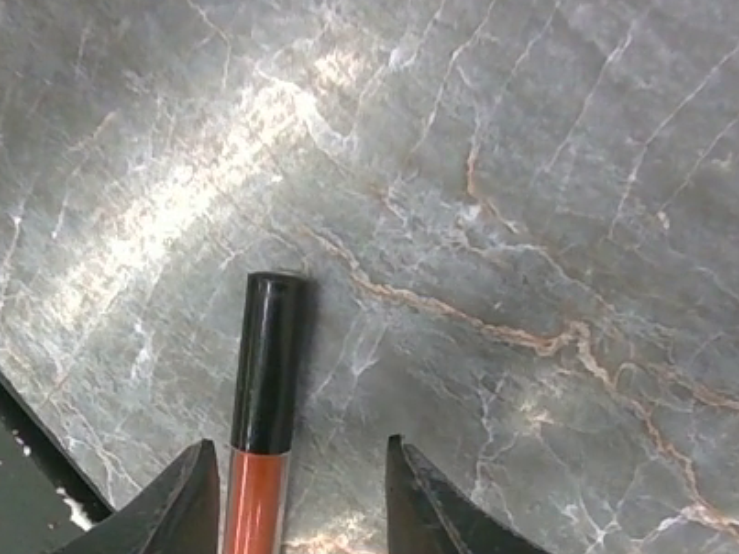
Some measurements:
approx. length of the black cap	39 millimeters
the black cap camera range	166 millimeters
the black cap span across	13 millimeters
